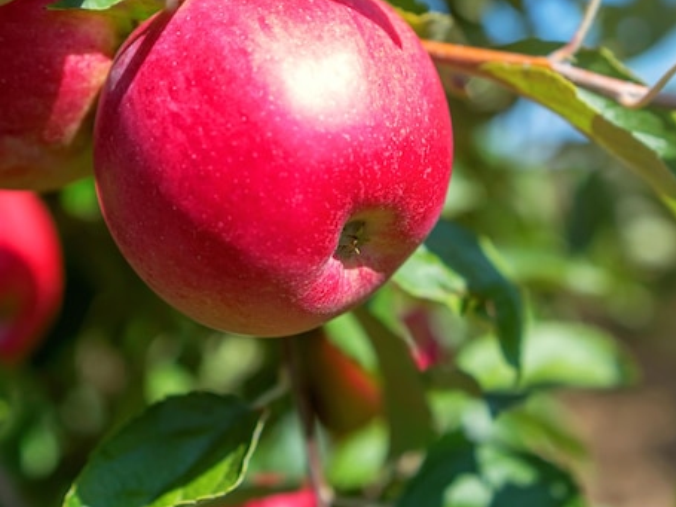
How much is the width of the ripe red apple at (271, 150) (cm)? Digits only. 7.3
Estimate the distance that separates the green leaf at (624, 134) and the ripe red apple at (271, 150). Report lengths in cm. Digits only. 8.8
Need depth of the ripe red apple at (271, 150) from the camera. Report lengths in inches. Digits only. 12.1
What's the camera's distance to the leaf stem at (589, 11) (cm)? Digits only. 38.7
